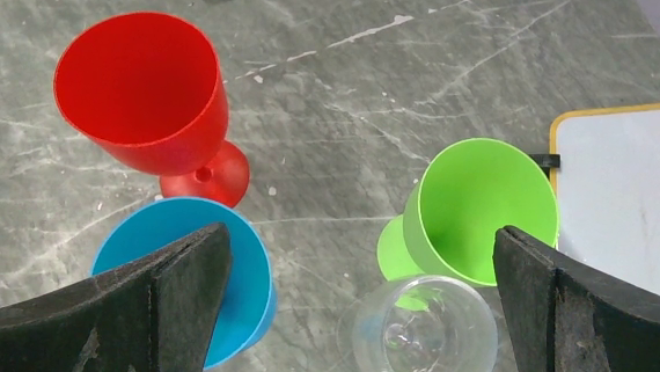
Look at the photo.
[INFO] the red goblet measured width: 8.1 centimeters.
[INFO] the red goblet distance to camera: 28.4 centimeters.
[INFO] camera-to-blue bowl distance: 23.9 centimeters.
